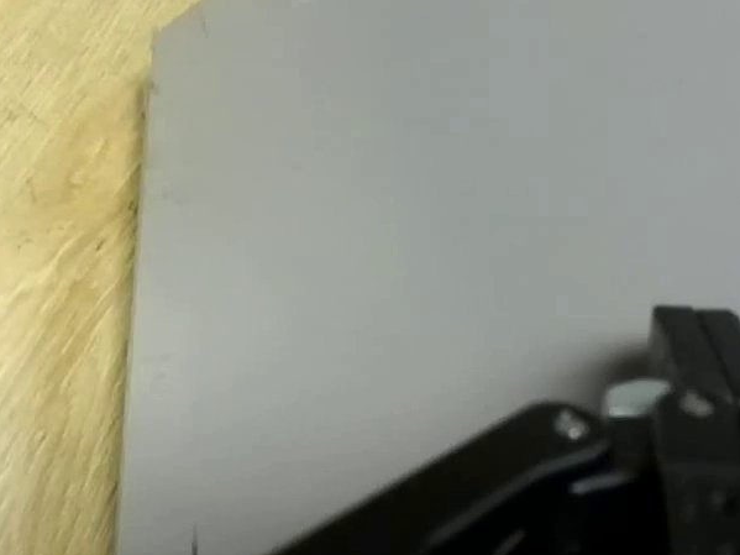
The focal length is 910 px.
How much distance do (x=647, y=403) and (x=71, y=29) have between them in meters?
0.343

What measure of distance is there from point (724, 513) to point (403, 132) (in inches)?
6.94

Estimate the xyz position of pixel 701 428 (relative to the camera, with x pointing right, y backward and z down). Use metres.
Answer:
(0.045, -0.118, 0.021)

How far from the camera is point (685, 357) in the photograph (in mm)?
140

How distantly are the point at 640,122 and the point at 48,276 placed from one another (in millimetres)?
264

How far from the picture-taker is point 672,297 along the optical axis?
0.577ft

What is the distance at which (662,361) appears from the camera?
0.475 feet

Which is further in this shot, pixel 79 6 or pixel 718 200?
pixel 79 6

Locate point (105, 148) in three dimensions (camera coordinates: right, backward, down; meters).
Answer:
(-0.110, -0.408, -0.054)

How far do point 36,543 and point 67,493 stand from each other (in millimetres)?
20

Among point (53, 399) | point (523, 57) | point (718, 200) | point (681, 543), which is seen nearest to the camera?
point (681, 543)

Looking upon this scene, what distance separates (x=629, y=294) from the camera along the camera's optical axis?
0.603 feet

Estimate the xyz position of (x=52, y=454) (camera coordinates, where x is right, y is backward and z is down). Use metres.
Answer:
(-0.118, -0.366, 0.067)

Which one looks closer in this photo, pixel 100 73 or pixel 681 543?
pixel 681 543

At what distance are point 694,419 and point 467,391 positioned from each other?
9.5 cm

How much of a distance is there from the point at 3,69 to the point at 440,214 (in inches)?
9.14

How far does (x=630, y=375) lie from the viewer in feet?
0.583

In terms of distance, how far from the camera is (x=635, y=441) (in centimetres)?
12.2

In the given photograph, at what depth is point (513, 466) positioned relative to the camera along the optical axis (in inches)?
4.23

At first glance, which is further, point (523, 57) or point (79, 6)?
point (79, 6)

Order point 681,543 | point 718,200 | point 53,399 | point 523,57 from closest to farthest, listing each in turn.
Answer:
point 681,543
point 718,200
point 523,57
point 53,399

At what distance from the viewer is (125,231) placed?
1.326ft

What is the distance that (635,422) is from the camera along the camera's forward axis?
128mm
